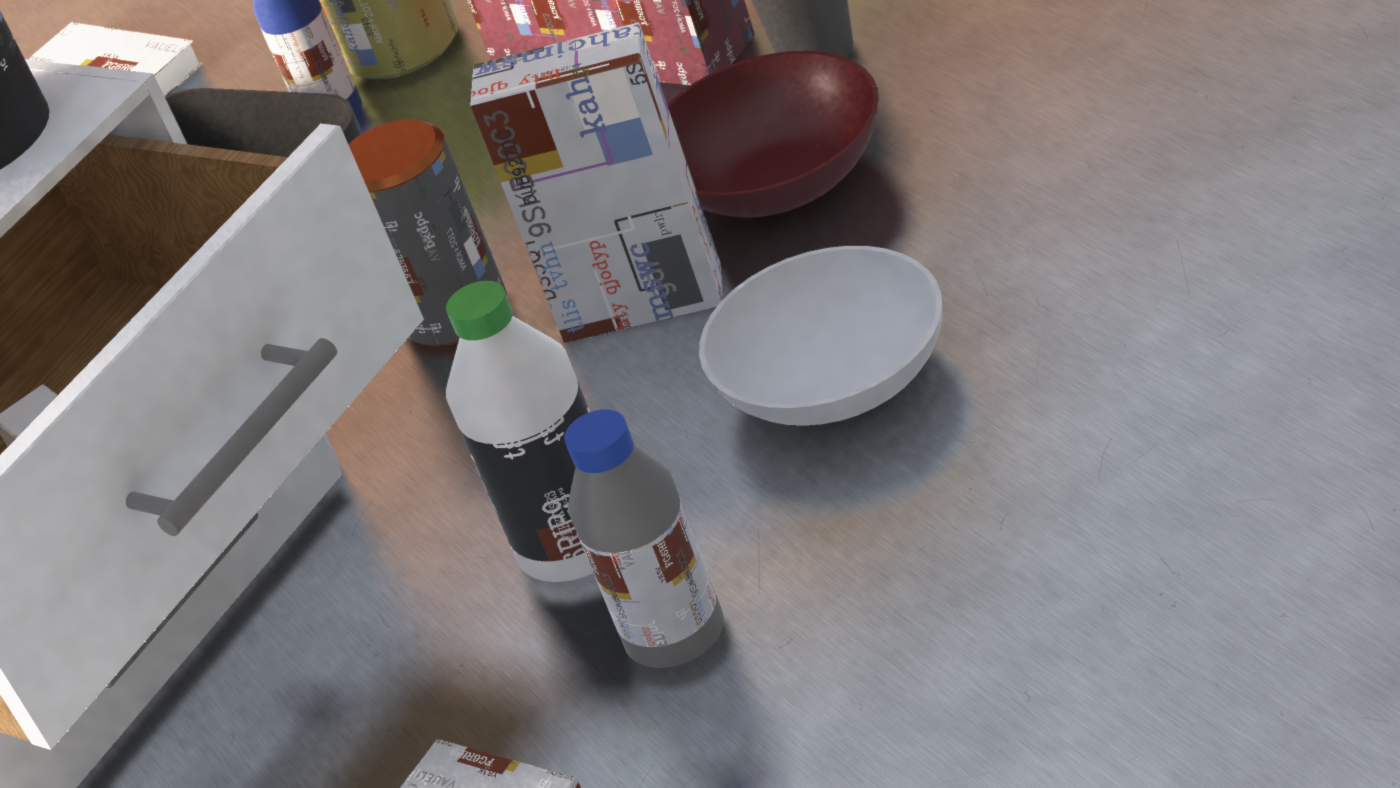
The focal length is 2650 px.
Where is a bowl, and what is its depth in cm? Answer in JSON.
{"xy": [823, 334], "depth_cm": 146.0}
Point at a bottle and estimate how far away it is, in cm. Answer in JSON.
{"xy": [640, 544], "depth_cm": 124.9}
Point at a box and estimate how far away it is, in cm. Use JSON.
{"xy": [598, 182], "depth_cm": 145.5}
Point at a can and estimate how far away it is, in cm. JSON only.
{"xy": [425, 218], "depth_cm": 149.7}
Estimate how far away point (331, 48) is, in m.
1.757
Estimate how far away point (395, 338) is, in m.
1.314
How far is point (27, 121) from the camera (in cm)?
130.0
